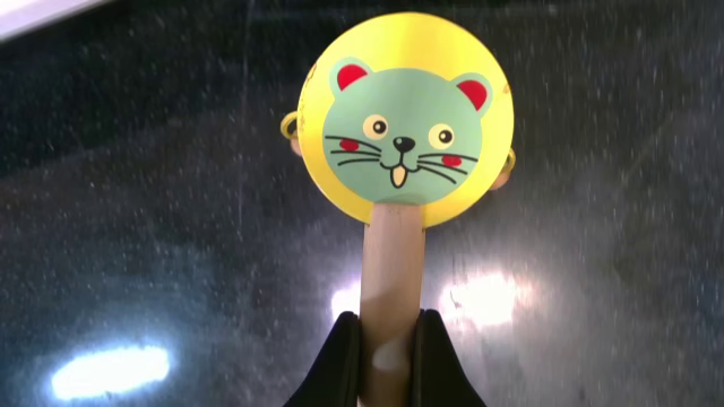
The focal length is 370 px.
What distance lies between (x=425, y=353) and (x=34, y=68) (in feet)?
0.911

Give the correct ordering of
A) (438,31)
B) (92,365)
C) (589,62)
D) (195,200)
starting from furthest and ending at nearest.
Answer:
(92,365) → (195,200) → (589,62) → (438,31)

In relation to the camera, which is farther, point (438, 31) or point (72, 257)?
point (72, 257)

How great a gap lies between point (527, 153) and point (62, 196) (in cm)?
27.1

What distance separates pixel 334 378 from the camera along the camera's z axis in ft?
0.222

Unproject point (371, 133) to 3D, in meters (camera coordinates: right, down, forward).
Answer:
(0.002, -0.016, 0.079)

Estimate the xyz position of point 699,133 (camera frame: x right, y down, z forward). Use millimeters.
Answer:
(161, -35, 174)

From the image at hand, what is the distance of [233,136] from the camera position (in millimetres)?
206

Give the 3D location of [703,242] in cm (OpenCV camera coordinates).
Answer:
(16.6, 1.7, 17.8)

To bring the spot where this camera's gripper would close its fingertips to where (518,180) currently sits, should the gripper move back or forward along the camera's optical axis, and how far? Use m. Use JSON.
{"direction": "forward", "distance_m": 0.089}

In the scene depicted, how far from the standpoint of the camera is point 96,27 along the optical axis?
211 mm

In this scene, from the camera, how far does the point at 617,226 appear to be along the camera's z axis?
18.3 cm

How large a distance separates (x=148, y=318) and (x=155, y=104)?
128mm

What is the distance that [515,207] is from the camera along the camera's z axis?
19.0 cm

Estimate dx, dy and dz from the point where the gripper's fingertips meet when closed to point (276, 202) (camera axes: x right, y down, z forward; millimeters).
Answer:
(-47, -33, 107)

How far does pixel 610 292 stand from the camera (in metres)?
0.186

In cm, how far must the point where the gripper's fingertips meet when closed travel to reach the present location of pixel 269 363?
14.3

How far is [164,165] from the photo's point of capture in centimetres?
21.4

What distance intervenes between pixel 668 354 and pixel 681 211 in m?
0.072

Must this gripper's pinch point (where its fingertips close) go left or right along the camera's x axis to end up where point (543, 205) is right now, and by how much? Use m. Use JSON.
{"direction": "right", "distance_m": 0.093}

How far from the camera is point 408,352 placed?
0.256ft

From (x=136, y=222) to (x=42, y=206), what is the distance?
0.212 ft

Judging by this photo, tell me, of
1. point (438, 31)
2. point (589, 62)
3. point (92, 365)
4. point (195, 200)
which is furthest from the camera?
point (92, 365)

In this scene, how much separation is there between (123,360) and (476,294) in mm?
219

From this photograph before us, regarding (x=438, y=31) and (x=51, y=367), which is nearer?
(x=438, y=31)

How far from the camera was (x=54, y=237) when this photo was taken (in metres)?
0.229

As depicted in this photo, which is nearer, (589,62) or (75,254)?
(589,62)
